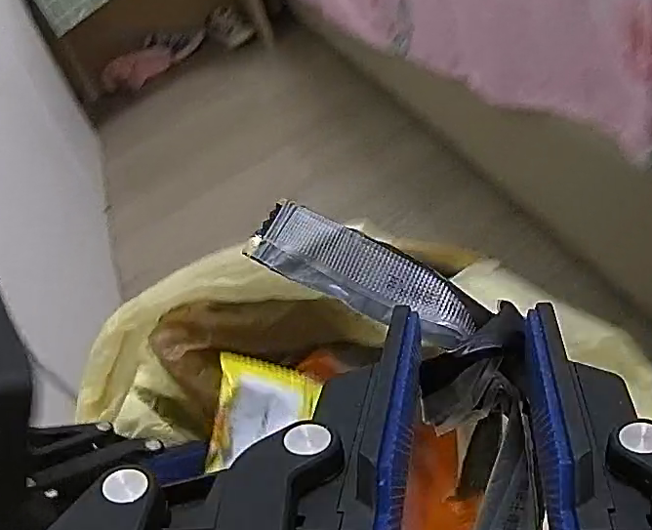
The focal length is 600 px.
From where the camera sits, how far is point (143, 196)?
1.367m

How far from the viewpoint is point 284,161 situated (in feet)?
4.111

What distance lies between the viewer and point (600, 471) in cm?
7.0

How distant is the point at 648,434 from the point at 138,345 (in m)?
0.269

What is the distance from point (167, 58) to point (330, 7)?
0.771 m

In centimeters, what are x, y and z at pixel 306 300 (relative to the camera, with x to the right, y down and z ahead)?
(-1.0, 1.8, 30.9)

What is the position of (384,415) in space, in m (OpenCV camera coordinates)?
(0.008, 0.022, 0.085)

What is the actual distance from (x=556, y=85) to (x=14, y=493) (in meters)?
0.611

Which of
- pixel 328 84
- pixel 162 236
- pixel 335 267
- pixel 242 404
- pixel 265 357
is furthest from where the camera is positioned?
pixel 328 84

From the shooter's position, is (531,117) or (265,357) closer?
(265,357)

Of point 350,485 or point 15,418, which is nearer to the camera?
point 350,485

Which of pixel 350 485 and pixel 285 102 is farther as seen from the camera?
pixel 285 102

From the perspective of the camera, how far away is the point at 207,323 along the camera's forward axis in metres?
0.302

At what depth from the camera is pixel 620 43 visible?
45.4 centimetres

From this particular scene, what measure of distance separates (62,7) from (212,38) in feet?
1.895

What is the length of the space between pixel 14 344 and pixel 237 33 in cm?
169.7

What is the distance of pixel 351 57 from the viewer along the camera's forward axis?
129.1 cm

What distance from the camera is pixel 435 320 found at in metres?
0.120

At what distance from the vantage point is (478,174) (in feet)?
3.304

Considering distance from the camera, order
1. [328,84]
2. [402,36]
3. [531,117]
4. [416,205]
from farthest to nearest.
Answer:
[328,84] > [416,205] > [402,36] > [531,117]

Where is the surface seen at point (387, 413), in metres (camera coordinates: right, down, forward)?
(0.008, 0.021, 0.085)

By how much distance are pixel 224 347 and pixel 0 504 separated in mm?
171

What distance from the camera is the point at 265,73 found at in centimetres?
153.1
